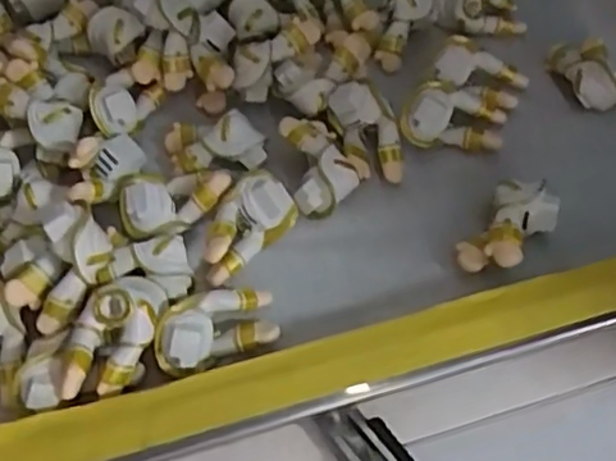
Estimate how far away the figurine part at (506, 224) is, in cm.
20.0
